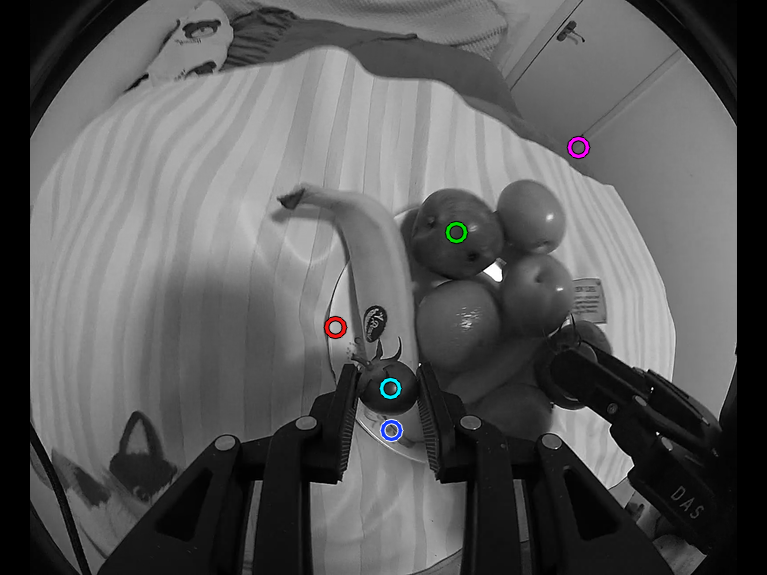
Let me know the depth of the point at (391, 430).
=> Approximately 16.5 centimetres.
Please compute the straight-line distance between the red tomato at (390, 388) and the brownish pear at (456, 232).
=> It's about 9.9 centimetres.
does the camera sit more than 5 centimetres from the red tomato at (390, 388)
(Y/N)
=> Y
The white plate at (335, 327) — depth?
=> The camera is 17.2 centimetres from the white plate at (335, 327).
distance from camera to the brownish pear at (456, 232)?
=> That's 15.6 centimetres.
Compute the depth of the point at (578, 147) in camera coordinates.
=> I'd estimate 161.4 centimetres.
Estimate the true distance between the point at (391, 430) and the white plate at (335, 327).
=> roughly 7.9 centimetres
